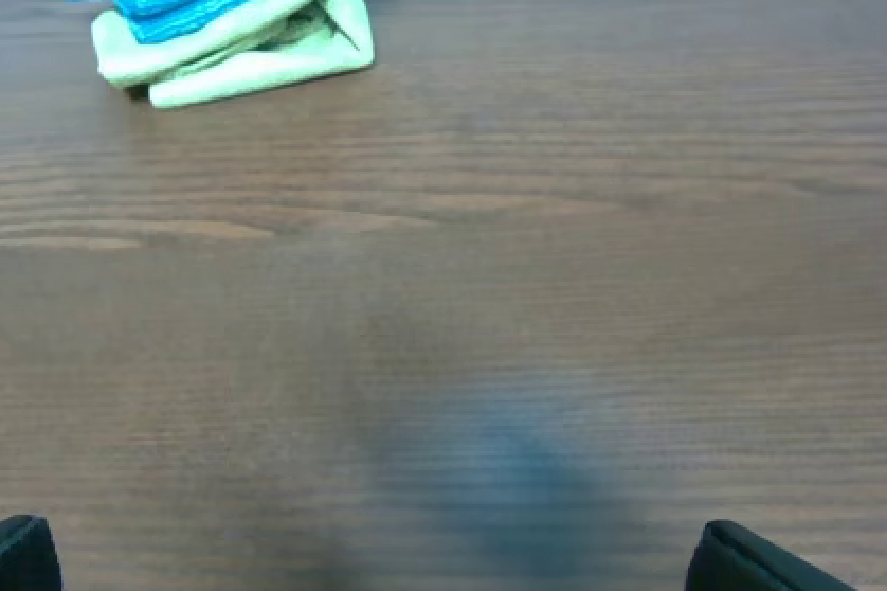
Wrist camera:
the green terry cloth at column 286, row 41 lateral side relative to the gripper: left
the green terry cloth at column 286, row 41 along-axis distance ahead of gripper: 348 millimetres
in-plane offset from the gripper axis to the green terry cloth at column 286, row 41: left by 44 millimetres, up by 38 millimetres
